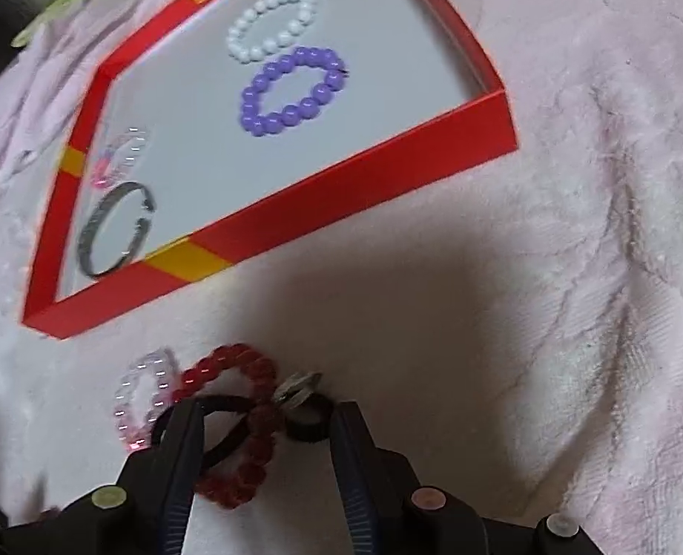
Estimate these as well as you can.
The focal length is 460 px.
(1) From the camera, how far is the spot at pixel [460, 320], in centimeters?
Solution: 13.8
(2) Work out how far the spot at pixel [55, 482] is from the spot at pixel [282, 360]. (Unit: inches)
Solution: 6.3
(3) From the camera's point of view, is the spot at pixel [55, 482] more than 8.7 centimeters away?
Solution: Yes
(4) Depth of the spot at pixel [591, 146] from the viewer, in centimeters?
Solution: 14.1
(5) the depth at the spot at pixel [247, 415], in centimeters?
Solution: 15.1
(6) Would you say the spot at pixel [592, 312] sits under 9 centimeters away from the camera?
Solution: No
